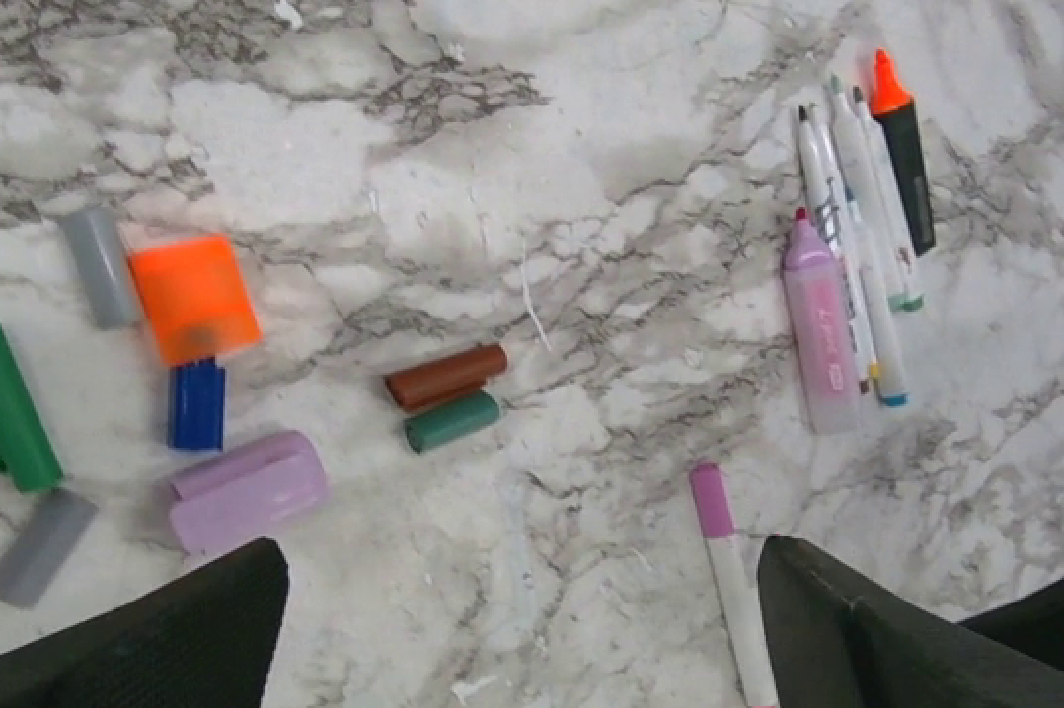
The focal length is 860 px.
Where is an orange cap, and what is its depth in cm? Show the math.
Location: (186, 275)
Opposite edges: (175, 242), (213, 356)
Span in pixels = sqrt((213 - 175)^2 + (356 - 242)^2) = 120 px
Real span ≈ 3.1 cm
Depth = focal length * real span / span in pixels = 860 * 3.1 / 120 = 22.2 cm
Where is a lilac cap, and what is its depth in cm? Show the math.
Location: (703, 478)
Opposite edges: (702, 463), (720, 536)
Span in pixels = sqrt((720 - 702)^2 + (536 - 463)^2) = 75 px
Real span ≈ 3.2 cm
Depth = focal length * real span / span in pixels = 860 * 3.2 / 75 = 36.7 cm
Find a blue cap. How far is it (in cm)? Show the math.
Location: (196, 377)
Opposite edges: (195, 450), (199, 362)
Span in pixels = sqrt((199 - 195)^2 + (450 - 362)^2) = 88 px
Real span ≈ 2.4 cm
Depth = focal length * real span / span in pixels = 860 * 2.4 / 88 = 23.5 cm
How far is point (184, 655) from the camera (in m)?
0.11
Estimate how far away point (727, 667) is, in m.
0.38
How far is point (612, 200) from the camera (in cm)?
32.2
